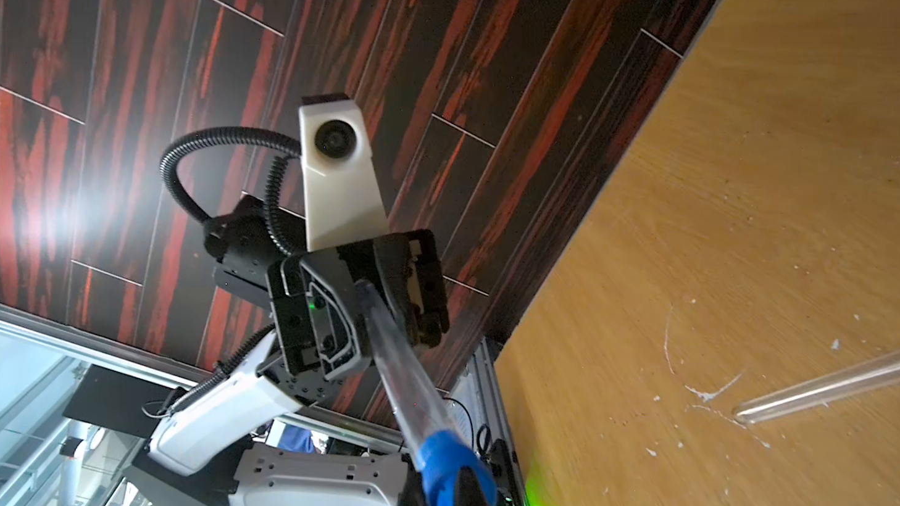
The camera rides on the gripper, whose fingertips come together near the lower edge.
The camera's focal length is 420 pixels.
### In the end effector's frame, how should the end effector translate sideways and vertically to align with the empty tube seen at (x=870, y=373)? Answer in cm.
Right by 27.3 centimetres, then down by 8.9 centimetres

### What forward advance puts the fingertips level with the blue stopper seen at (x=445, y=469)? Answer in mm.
Around 5 millimetres

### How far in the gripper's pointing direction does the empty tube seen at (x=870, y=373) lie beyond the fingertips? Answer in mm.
Around 141 millimetres

